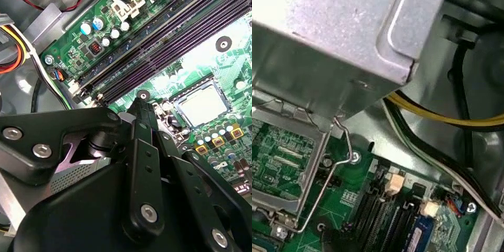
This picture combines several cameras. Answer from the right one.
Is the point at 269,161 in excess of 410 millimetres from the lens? no
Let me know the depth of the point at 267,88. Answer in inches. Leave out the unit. 7.0
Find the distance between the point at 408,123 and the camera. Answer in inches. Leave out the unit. 8.5
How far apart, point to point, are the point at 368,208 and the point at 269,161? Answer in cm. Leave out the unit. 6.2
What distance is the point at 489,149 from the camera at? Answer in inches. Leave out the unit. 8.9
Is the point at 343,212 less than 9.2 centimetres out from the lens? no
